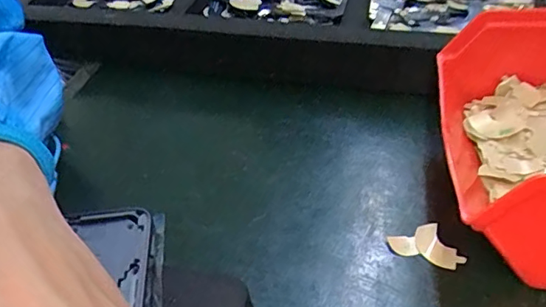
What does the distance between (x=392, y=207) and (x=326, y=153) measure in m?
0.050

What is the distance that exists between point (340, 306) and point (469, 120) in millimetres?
108

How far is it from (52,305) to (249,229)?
12.4 cm

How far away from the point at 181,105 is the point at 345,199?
0.135 metres

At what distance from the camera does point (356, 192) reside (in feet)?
0.821

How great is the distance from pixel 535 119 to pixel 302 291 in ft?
0.446

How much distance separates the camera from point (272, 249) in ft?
0.743

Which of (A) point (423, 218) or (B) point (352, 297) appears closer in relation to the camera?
(B) point (352, 297)

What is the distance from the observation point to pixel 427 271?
21.5 centimetres

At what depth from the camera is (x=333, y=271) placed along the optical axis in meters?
0.216

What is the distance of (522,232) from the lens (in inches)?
7.07

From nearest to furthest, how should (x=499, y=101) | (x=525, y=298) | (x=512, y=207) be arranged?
(x=512, y=207) < (x=525, y=298) < (x=499, y=101)

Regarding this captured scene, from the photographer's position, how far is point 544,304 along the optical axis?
198 millimetres

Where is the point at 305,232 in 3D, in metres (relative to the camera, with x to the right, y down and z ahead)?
(0.015, 0.036, 0.234)

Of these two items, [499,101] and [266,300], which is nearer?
[266,300]

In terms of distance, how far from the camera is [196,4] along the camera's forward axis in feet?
1.212

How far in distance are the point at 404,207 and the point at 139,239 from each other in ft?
0.396

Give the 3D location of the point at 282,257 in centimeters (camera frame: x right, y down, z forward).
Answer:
(0.4, 4.5, 22.3)

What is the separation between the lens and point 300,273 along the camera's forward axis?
0.217 m

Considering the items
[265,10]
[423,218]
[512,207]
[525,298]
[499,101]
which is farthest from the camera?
[265,10]

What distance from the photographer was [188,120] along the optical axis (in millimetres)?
327

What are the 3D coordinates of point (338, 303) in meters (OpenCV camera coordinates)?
(0.026, 0.060, 0.204)

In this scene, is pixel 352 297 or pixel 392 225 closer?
pixel 352 297
